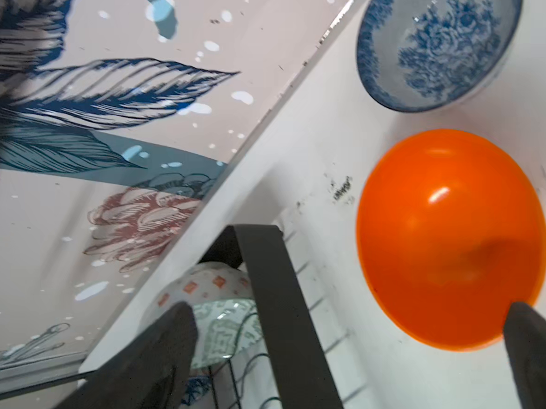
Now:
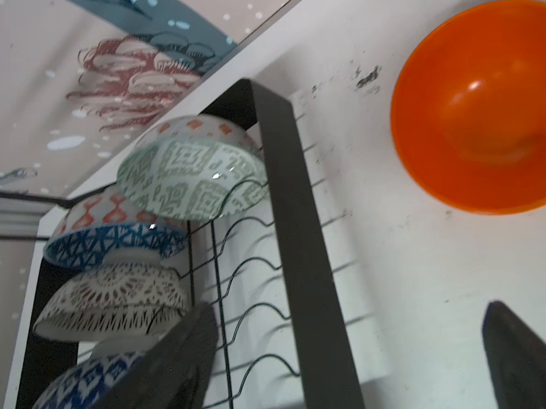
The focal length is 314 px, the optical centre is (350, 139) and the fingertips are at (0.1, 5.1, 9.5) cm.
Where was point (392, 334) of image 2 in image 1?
out of view
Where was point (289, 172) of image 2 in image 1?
[283, 311]
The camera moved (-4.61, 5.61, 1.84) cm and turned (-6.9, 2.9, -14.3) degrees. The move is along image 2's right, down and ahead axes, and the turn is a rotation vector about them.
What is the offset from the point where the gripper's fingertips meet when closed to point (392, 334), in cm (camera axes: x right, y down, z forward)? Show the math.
In image 1: out of view, so can't triangulate
Estimated depth ≈ 22.0 cm
Right of the camera ≈ 3.0 cm
Down from the camera ≈ 12.8 cm
Offset = (right, down, depth) - fingertips = (3.0, 12.8, 22.0) - (0.1, 5.1, 9.5) = (2.9, 7.7, 12.5) cm
Between the fingers? no
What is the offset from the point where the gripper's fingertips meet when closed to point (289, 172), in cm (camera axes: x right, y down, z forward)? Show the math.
In image 1: (283, 311)
Lens distortion: small, but non-square pixels can throw off triangulation
Estimated depth ≈ 24.5 cm
Right of the camera ≈ -4.8 cm
Down from the camera ≈ 2.4 cm
Offset = (right, down, depth) - fingertips = (-4.8, 2.4, 24.5) - (0.1, 5.1, 9.5) = (-4.9, -2.7, 15.0) cm
Between the fingers? no
